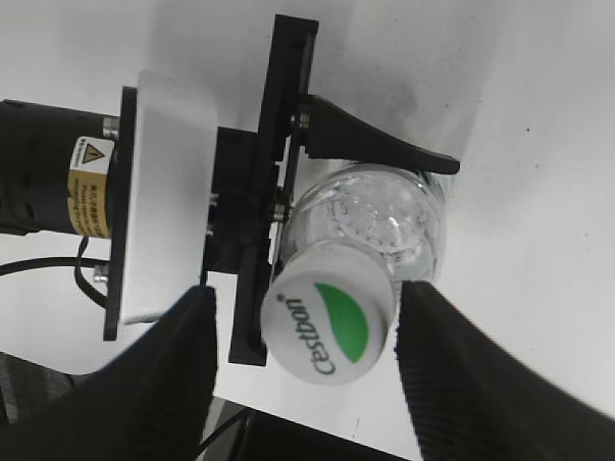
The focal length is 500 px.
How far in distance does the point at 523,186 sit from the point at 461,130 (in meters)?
0.046

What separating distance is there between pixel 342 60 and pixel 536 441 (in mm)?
246

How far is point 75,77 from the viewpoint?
32.6 centimetres

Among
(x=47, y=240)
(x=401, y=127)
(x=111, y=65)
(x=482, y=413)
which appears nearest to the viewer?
(x=482, y=413)

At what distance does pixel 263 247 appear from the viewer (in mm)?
230

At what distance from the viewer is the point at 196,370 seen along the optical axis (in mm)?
103

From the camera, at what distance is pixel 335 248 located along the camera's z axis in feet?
0.442

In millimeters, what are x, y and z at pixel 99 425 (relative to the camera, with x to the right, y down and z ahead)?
(-27, 26, 68)

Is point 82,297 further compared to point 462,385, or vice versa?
point 82,297

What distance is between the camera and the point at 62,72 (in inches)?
12.91

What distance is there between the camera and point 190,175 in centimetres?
15.8

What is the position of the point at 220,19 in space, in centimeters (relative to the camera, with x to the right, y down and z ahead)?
(-5.0, -12.2, 28.7)

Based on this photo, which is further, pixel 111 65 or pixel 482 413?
pixel 111 65

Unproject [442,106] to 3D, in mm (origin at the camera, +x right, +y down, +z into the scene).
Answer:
(73, -68, 271)

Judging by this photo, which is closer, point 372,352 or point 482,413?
point 482,413

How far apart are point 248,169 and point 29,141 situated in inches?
3.73

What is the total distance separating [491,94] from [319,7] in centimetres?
10.3

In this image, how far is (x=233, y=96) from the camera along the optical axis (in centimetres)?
30.2

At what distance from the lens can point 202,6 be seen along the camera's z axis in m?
0.287

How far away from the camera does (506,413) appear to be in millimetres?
69

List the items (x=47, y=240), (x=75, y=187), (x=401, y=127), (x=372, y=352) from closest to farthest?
(x=372, y=352) → (x=75, y=187) → (x=401, y=127) → (x=47, y=240)

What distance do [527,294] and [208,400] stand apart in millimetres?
235

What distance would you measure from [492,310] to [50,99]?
0.316m
